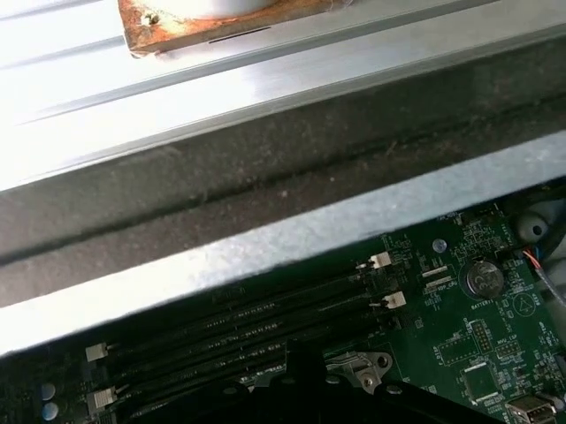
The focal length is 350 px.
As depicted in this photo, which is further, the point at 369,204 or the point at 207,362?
the point at 207,362

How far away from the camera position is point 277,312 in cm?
18.2

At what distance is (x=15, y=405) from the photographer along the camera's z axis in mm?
171

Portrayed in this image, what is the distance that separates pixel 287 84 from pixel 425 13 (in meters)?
0.115

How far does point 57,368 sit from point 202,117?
163 millimetres

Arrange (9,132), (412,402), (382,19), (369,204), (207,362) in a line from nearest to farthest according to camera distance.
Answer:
(369,204), (412,402), (207,362), (9,132), (382,19)

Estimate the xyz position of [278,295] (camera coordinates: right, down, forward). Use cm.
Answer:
(-0.3, 4.2, 18.4)

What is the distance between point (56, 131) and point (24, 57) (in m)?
0.060

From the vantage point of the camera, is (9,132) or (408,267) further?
(9,132)

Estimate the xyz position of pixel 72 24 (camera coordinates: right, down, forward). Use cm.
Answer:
(-14.7, -13.4, 24.0)

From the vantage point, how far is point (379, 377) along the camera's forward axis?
6.88 inches

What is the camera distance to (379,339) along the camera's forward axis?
18.2 centimetres

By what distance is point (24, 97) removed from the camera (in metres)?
0.228

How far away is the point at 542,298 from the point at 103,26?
32.4 centimetres

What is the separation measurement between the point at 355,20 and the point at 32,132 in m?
0.231

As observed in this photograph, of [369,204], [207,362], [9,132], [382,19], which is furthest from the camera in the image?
[382,19]

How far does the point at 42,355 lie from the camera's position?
176 millimetres

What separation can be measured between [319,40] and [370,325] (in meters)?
0.191

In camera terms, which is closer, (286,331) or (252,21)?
(286,331)

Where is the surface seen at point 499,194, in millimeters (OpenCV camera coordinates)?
(27, -3, 44)

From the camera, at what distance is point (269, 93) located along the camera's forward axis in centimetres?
23.3

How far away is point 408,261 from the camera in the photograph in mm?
192

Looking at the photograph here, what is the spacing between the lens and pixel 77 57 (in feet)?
0.769
